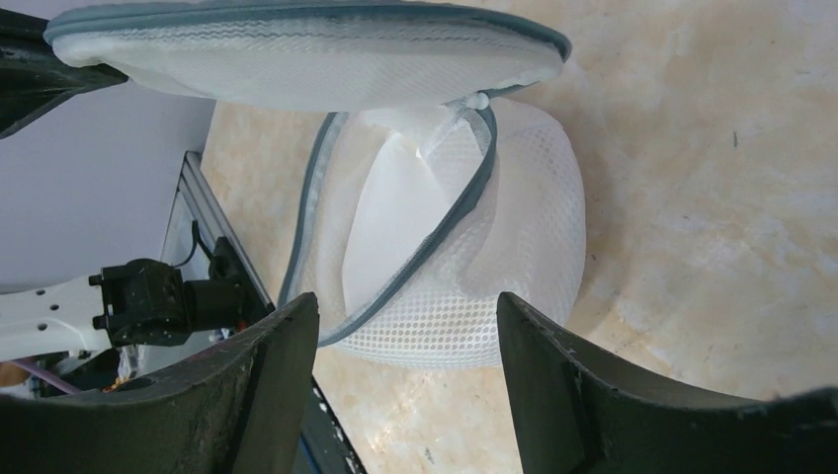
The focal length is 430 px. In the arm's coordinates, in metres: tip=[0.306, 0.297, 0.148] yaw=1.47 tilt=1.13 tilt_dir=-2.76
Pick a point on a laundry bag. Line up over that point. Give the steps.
Laundry bag: pixel (359, 51)
Going straight down, the gripper lands at: (489, 292)
Offset right in the picture ≈ 0.018 m (measured in the arm's xy plane; from this camera angle, the point appears left of the landing spot)
Offset up in the picture ≈ 0.069 m
Picture right, in the arm's axes = (cos(yaw), sin(yaw)) = (cos(1.47), sin(1.47)) = (0.101, 0.995)
Picture up, in the arm's axes = (-sin(yaw), cos(yaw)) = (-0.995, 0.101)
Move = offset right × picture right + offset up × picture up = 0.018 × (0.101, 0.995) + 0.069 × (-0.995, 0.101) = (-0.067, 0.025) m
Target = tip + move = (0.306, 0.297) + (-0.067, 0.025) = (0.239, 0.322) m
Distance to move = √((-0.067)² + 0.025²) = 0.072 m
Lined up before the move (within 0.02 m)? 0.072 ≥ 0.02, so no
